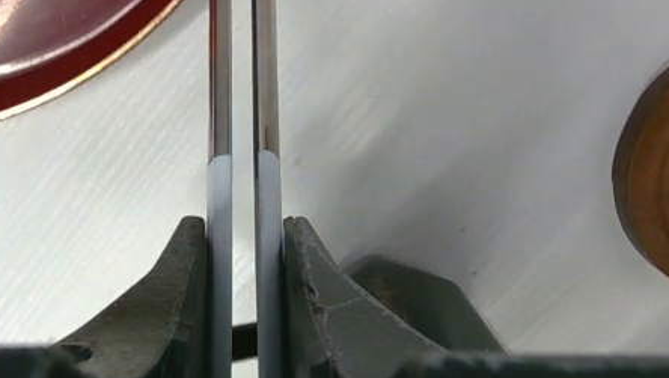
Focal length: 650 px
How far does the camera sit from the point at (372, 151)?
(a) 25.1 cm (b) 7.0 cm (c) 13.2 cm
(a) 25.1 cm
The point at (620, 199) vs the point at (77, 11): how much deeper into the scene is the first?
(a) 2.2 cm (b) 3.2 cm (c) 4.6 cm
(c) 4.6 cm
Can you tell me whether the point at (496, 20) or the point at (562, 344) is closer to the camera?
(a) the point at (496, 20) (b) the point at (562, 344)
(a) the point at (496, 20)
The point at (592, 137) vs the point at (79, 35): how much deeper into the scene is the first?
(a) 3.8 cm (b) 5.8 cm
(a) 3.8 cm
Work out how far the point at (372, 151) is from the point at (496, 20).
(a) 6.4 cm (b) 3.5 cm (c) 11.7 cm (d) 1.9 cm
(a) 6.4 cm
